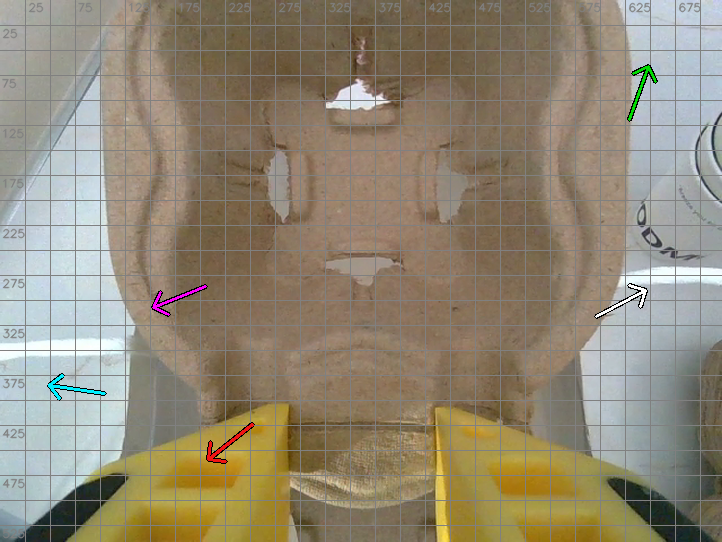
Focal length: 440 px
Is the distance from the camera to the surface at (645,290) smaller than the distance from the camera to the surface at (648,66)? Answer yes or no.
yes
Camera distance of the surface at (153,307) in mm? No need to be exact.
around 85 mm
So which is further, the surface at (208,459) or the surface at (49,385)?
the surface at (49,385)
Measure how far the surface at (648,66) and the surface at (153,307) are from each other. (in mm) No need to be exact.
around 514 mm
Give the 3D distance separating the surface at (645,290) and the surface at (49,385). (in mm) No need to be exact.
around 529 mm
